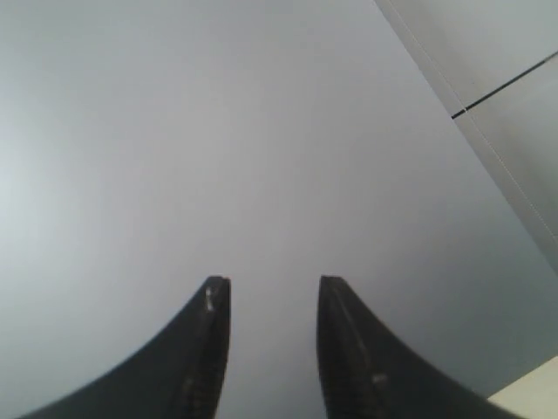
Prompt: Compute the depth of pixel (468, 57) in camera coordinates. (in inches) Digits only.
Response: 39

Prompt: does pixel (459, 352) sit further than 22 in away from the lens
Write 1 for yes and 0 for no.
Response: 1

Prompt: Give me the range from the camera to pixel (361, 277). (in inches) Digits only.
Response: 36

Prompt: Estimate the camera's range to pixel (414, 305). (in inches) Digits only.
Response: 36

Prompt: Find the real distance, not the image one, between pixel (414, 305) and pixel (65, 57). (in inches) Digits only.
Response: 36

Prompt: How far is it from pixel (506, 203) over to pixel (459, 352) (inches)? Digits only.
Response: 13

Prompt: Tell me the distance from the viewpoint to pixel (450, 77). (in inches) Digits only.
Response: 40

Prompt: is the camera less than 87 in away from pixel (65, 57)
Write 1 for yes and 0 for no.
Response: 1

